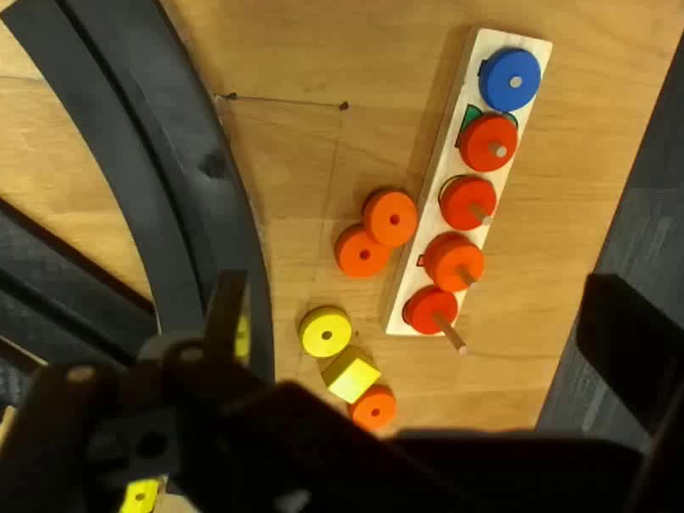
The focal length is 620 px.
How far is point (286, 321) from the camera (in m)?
0.428
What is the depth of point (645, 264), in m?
1.758
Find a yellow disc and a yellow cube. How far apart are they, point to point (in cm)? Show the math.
Yellow disc: at (326, 325), depth ≈ 42.6 cm
Yellow cube: at (349, 376), depth ≈ 44.1 cm
Gap across the image ≈ 4.2 cm
Depth gap = 44.1 − 42.6 = 1.5 cm
Total distance = √(gap across the image² + depth gap²) = √(4.2² + 1.5²) = 4.5 cm
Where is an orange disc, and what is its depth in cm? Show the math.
Location: (390, 215)
Edge pixels: (390, 190), (390, 246)
Size in the image = 246 − 190 = 56 px
Real size ≈ 3.7 cm
Distance = focal length × real size / size in the image = 620 × 3.7 / 56 = 41.0 cm
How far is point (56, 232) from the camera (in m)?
0.360
